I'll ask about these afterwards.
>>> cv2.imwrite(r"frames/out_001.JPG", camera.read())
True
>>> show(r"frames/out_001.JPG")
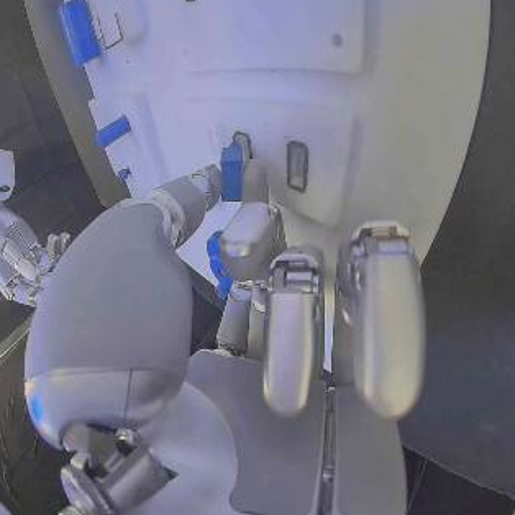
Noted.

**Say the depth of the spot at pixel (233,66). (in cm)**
10.0

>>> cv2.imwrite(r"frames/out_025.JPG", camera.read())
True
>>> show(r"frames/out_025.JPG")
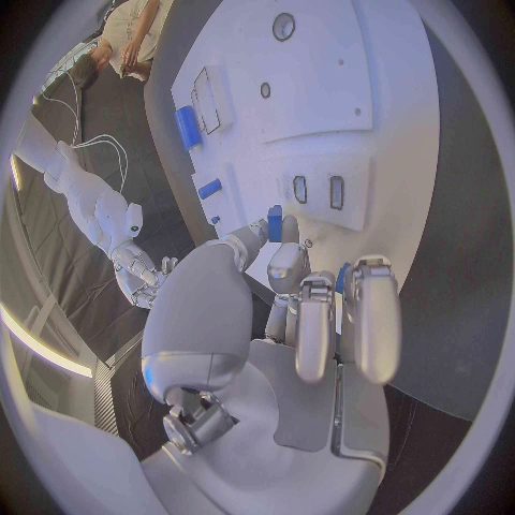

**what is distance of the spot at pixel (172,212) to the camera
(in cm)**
104.0

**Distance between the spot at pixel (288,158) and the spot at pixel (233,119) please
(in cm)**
8.9

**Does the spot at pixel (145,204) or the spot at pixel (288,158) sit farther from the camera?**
spot at pixel (145,204)

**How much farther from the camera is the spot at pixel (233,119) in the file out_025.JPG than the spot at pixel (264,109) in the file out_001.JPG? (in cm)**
4.3

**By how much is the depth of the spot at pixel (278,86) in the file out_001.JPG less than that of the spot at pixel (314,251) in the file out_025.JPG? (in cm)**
7.0

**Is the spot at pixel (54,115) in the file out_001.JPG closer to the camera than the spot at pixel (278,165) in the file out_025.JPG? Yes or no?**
no

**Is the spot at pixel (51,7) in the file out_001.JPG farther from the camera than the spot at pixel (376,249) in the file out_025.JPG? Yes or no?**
yes

